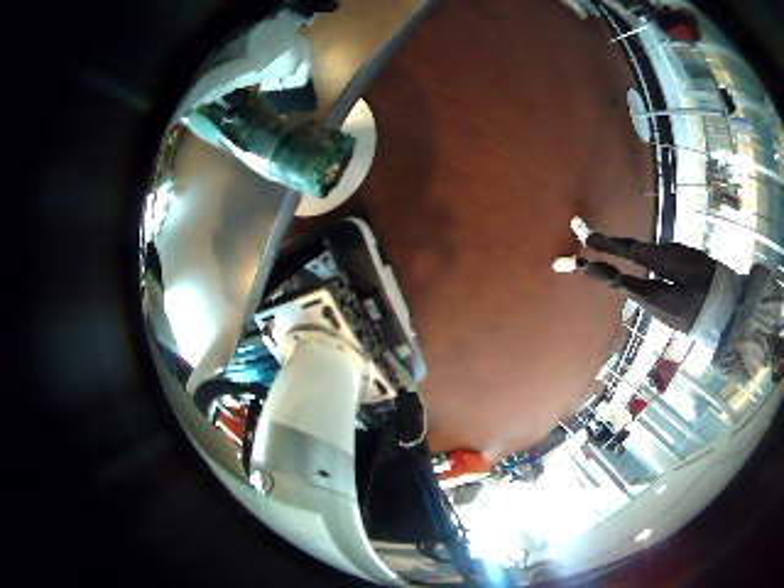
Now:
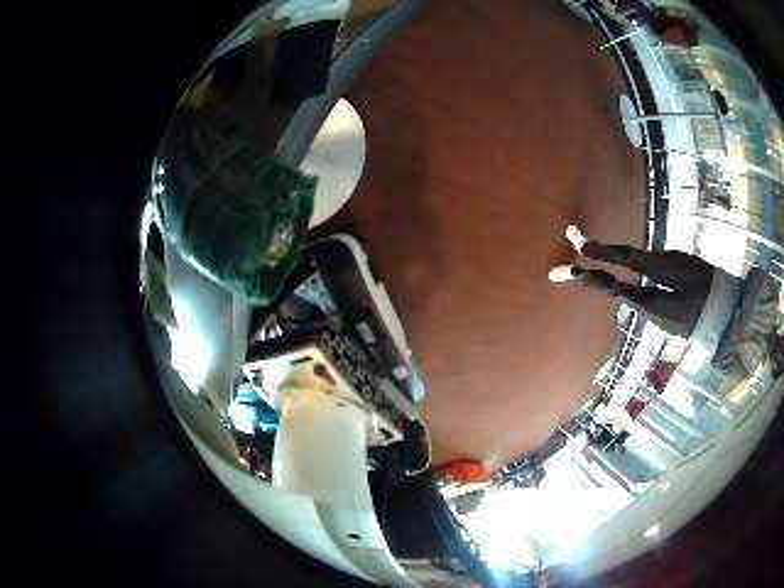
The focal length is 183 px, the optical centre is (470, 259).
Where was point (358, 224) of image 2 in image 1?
[369, 210]
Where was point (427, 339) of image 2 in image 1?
[431, 324]
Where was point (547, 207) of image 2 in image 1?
[552, 199]
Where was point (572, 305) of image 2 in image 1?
[574, 296]
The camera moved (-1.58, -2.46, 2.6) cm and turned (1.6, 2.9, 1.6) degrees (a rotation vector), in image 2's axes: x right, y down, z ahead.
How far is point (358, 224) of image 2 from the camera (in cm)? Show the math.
In image 1: (369, 210)
Lens distortion: too large to triangulate
Depth ≈ 42.5 cm
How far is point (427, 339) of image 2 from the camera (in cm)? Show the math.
In image 1: (431, 324)
Lens distortion: small
With the camera's turn undone = (431, 324) rotated by (-1.6, -2.9, -1.6) degrees = (423, 332)
Shift in y = 332 - 339 = -7 px, too small to triangulate
Depth ≈ 61.4 cm
